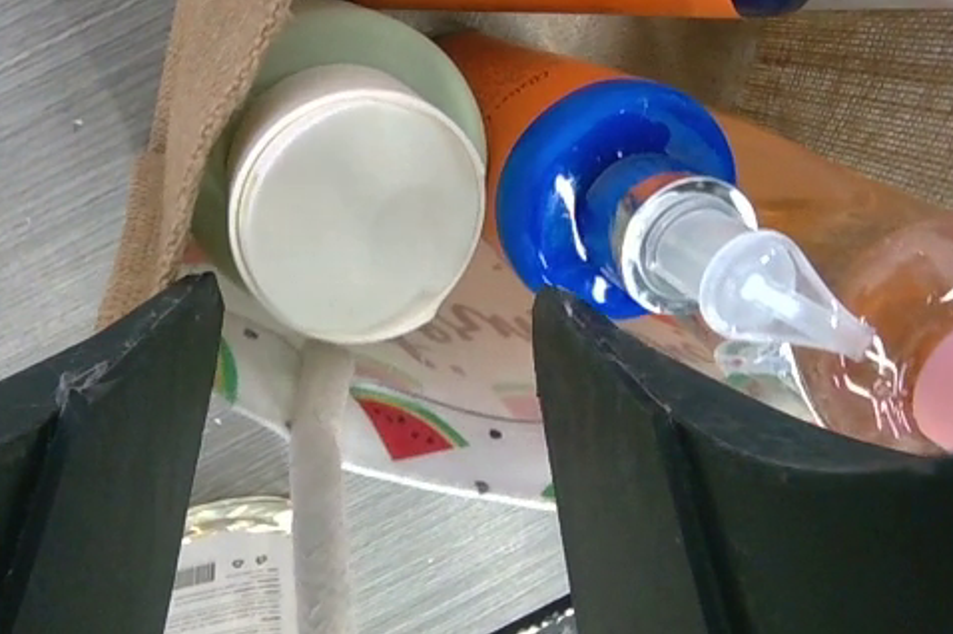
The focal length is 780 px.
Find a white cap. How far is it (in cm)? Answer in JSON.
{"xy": [355, 182], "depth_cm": 13.3}
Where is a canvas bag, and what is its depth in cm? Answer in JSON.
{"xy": [900, 94], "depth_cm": 23.0}
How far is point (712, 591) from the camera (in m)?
0.07
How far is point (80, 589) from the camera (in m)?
0.08
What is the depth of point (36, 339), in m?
0.29
